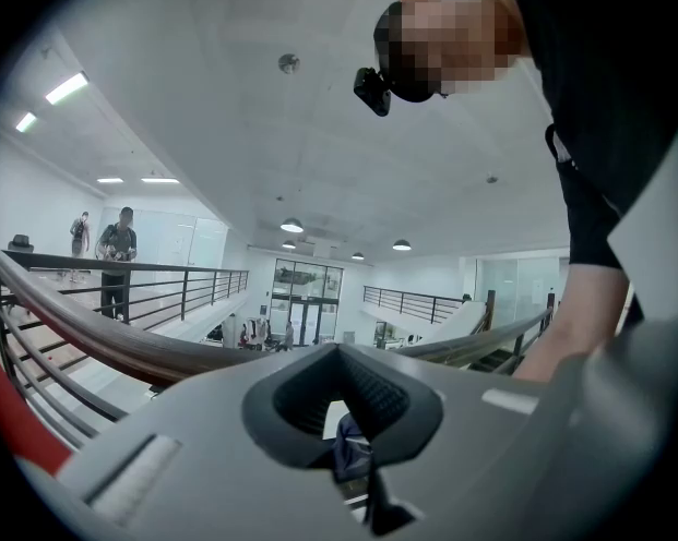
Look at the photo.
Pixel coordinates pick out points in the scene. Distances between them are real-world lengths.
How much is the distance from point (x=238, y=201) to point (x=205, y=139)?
2.13m
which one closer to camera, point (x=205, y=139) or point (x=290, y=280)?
point (x=205, y=139)
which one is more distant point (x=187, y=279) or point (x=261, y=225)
point (x=261, y=225)
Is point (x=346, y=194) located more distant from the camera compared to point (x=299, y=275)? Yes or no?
no
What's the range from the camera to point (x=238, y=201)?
3.42m
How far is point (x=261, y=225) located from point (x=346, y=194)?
4.08m
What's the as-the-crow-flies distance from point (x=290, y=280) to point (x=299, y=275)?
0.47m
